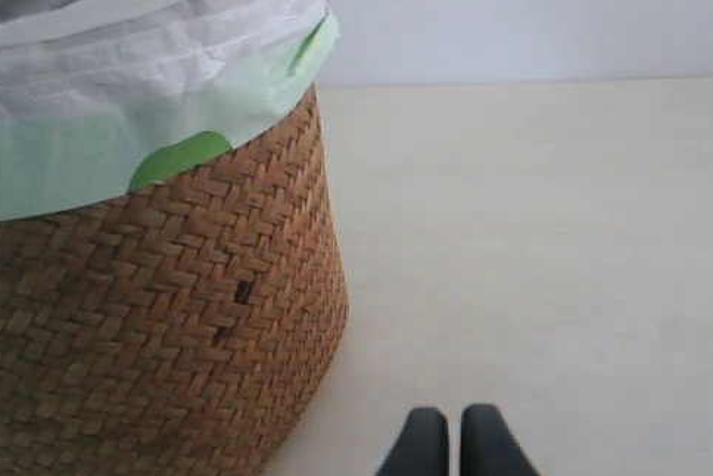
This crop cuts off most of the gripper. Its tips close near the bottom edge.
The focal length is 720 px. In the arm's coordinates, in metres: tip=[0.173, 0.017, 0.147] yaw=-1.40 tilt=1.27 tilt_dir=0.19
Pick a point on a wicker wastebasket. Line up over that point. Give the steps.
Wicker wastebasket: pixel (152, 367)
Spot straight below the gripper: below the image
Error right in the image ≈ -0.104 m
Error up in the image ≈ 0.098 m
Image right, in the arm's axes = (cos(yaw), sin(yaw)) = (cos(-1.40), sin(-1.40)) = (0.170, -0.985)
Image up, in the arm's axes = (-sin(yaw), cos(yaw)) = (0.985, 0.170)
Move = error right · image right + error up · image up = -0.104 · (0.170, -0.985) + 0.098 · (0.985, 0.170) = (0.079, 0.119) m
Goal = tip + move = (0.173, 0.017) + (0.079, 0.119) = (0.252, 0.136) m
Distance to move = √(0.079² + 0.119²) = 0.143 m
Lined up before moving (within 0.02 m)? 0.143 ≥ 0.02, so no
